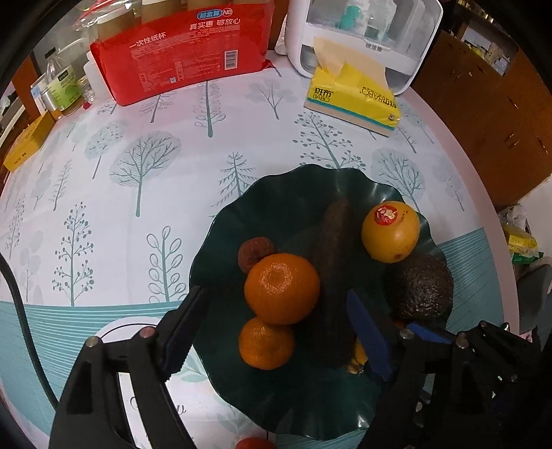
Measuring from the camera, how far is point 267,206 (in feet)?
0.583

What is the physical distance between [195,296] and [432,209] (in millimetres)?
284

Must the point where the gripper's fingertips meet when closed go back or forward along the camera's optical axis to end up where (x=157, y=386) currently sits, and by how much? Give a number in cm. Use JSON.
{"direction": "back", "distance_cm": 8.5}

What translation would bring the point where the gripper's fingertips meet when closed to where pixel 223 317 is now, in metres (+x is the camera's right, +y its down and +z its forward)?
(-0.037, 0.027, 0.013)

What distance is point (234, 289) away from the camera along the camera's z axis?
0.156 metres

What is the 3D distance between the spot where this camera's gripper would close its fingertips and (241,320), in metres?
0.044

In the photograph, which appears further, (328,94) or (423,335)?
(328,94)

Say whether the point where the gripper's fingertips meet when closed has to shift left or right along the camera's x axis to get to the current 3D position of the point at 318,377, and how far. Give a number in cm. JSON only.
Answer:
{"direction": "right", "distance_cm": 3.6}

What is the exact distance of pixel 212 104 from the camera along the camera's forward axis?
9.99 inches

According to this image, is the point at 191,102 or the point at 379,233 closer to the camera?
the point at 379,233

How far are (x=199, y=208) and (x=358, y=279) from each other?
0.159m

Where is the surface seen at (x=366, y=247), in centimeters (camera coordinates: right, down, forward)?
(7.9, 1.2, 17.0)

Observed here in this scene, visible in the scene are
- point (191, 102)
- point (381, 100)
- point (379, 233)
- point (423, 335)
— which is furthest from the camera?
point (191, 102)

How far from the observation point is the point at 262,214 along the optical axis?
0.579ft

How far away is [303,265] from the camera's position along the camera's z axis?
0.123 metres

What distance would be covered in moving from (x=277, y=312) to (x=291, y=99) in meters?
0.292

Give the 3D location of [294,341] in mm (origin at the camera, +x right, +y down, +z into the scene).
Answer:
(13, 71, 129)

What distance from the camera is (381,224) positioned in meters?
0.151

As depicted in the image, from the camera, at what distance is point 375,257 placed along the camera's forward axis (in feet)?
0.541

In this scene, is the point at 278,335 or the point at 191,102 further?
the point at 191,102

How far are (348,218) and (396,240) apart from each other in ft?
0.144

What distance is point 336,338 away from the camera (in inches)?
4.95

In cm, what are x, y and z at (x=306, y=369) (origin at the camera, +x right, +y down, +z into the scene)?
(2.5, 10.7, 14.3)

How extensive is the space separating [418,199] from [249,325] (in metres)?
0.246

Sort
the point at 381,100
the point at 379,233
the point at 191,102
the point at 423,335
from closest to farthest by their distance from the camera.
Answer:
the point at 423,335 < the point at 379,233 < the point at 381,100 < the point at 191,102

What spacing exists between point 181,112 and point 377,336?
32.5cm

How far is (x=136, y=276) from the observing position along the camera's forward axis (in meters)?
0.161
